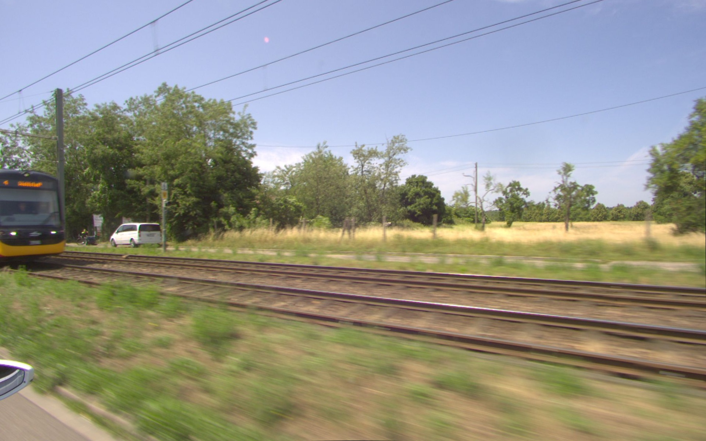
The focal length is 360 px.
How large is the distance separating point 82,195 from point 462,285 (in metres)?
44.0

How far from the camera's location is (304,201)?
4106 cm

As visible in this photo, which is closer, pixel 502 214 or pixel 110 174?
pixel 110 174

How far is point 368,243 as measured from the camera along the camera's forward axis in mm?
20586

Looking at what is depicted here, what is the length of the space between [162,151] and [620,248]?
1340 inches

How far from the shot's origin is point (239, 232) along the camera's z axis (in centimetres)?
2685

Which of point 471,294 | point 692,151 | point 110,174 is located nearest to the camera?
point 471,294

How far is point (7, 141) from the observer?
38684 mm

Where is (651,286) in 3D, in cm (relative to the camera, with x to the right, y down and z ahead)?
(651, 125, 790)

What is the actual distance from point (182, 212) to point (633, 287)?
28.8 meters

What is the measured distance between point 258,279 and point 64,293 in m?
4.28

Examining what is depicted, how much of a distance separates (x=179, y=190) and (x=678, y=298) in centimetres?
3021

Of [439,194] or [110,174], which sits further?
[439,194]

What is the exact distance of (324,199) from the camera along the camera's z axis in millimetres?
42737

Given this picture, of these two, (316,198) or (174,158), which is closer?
(174,158)

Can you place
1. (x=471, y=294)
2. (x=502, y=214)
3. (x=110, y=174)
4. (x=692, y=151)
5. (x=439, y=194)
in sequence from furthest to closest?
1. (x=439, y=194)
2. (x=502, y=214)
3. (x=110, y=174)
4. (x=692, y=151)
5. (x=471, y=294)

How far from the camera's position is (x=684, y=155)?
2821cm

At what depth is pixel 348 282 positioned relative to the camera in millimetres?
9070

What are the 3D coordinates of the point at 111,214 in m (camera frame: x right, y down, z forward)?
(-24.22, -1.19, 36.09)

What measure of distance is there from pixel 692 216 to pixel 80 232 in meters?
59.1

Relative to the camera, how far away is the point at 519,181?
51.0 m

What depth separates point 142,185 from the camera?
32.9m

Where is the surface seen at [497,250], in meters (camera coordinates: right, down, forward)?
(6.55, 1.02, 16.44)
